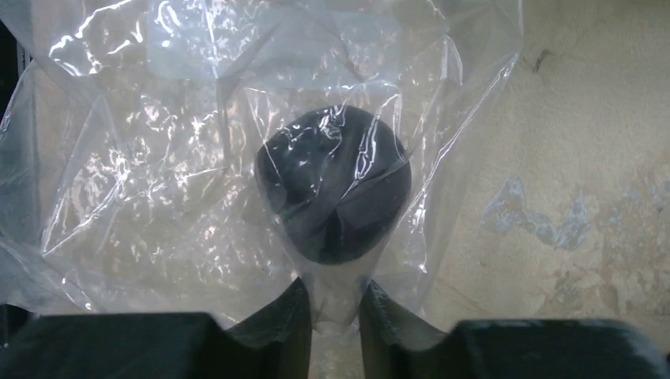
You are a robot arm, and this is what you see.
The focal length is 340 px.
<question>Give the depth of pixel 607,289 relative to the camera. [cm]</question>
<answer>Roughly 18.9 cm.</answer>
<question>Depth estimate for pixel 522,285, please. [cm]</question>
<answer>About 18.8 cm.</answer>
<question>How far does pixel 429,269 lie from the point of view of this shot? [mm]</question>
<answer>That's 185 mm.</answer>
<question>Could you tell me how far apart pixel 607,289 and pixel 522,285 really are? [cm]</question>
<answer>It's about 4.9 cm.</answer>
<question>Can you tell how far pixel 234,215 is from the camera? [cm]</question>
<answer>Around 17.7 cm.</answer>
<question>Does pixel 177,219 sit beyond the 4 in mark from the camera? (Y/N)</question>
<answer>Y</answer>
